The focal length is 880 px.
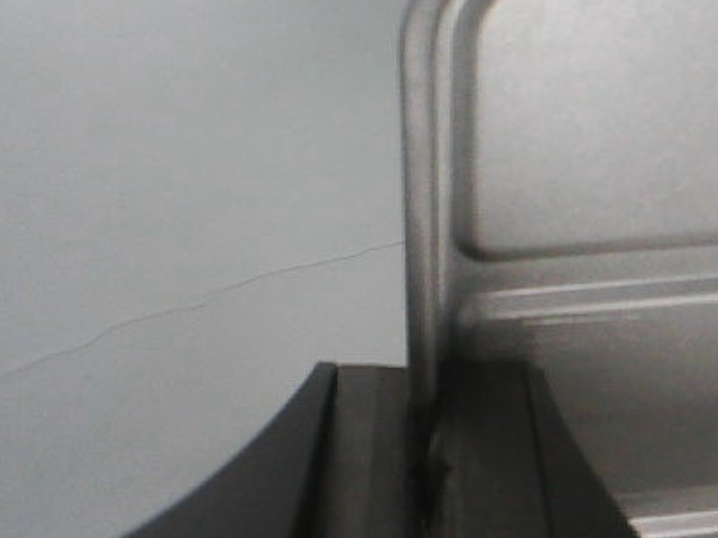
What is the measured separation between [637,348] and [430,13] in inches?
2.26

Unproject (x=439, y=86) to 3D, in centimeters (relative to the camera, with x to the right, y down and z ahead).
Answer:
(1.0, -2.2, 10.1)

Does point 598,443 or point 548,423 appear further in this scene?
point 598,443

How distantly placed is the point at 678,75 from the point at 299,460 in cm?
6.5

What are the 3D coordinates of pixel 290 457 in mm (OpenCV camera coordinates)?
(-7, 19, 91)

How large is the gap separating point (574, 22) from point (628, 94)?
1.2 centimetres

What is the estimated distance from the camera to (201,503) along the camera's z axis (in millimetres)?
81

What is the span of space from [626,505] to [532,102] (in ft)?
0.229

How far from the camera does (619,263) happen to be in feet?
0.379

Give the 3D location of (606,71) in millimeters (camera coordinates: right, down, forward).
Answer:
(30, -24, 104)

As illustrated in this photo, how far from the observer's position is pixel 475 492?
85 mm

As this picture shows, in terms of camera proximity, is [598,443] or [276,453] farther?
[598,443]

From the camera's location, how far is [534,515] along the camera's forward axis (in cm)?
8.1

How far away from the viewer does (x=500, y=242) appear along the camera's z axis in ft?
0.368

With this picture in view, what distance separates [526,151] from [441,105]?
1.3 cm

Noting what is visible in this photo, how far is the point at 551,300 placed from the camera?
4.58 inches

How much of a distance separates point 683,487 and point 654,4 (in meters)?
0.078

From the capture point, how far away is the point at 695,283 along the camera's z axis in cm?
11.9

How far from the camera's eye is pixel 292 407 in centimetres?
10.4

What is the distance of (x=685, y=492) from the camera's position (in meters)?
0.139

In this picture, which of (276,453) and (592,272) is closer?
(276,453)
